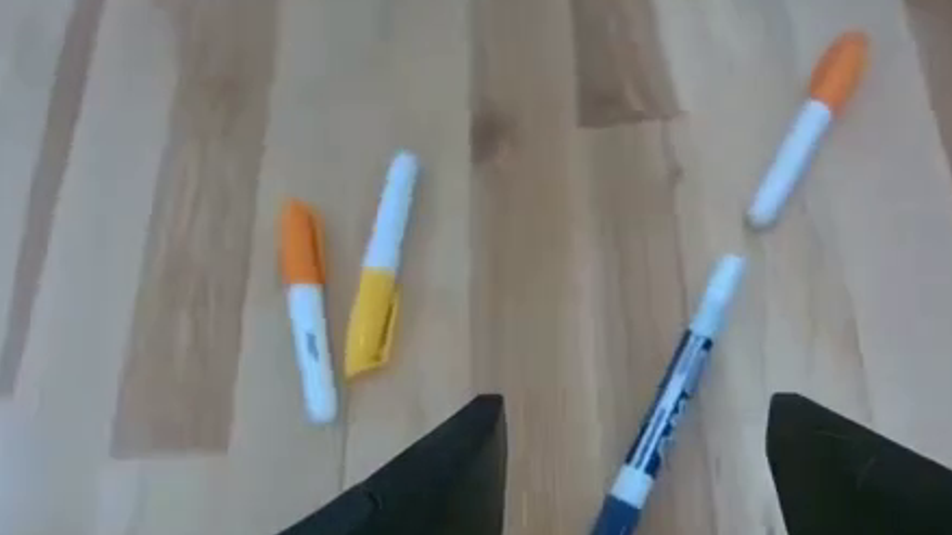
Which direction, right or left, do you sweep the orange-capped marker at (803, 126) to get it closer to the gripper, as the camera sees it? Answer: left
Pushing the orange-capped marker at (803, 126) in a straight line until it touches the blue marker at (647, 453): which way does the orange-capped marker at (803, 126) travel in the camera's view, left or right? Answer: left
